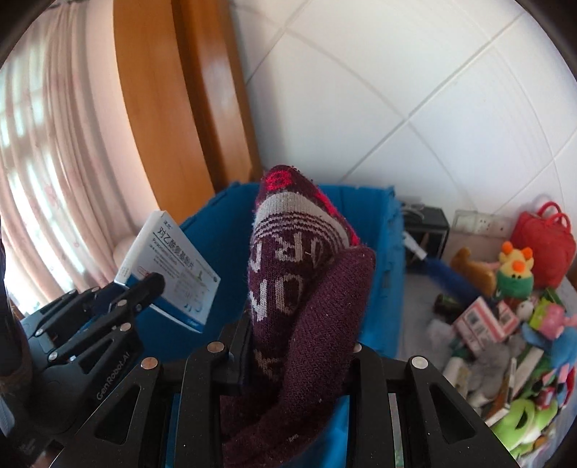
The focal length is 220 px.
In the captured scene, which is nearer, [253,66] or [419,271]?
[253,66]

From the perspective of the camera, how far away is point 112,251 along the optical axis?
940 millimetres

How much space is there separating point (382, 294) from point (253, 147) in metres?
0.50

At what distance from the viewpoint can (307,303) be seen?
0.08 meters

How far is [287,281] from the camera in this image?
7.8 centimetres

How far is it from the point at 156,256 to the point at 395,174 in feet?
1.94

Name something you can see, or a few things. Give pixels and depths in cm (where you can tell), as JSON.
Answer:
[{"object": "red bag", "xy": [546, 245]}, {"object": "blue bin", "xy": [383, 252], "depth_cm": 27.2}, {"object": "maroon knitted sock", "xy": [300, 288], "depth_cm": 7.9}]

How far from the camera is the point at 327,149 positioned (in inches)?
22.88

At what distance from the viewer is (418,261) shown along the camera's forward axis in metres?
0.55

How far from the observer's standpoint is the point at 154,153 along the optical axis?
0.58m

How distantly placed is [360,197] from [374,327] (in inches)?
12.93

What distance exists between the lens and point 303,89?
0.50 m

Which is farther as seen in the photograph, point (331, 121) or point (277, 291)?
point (331, 121)

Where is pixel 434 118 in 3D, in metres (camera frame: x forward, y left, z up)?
(0.427, -0.371, 0.301)

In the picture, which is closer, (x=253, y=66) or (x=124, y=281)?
(x=124, y=281)

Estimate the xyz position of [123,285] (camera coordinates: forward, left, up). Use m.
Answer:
(0.144, 0.136, -0.041)

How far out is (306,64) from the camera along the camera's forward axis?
1.491 feet

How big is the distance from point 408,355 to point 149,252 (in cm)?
51.3
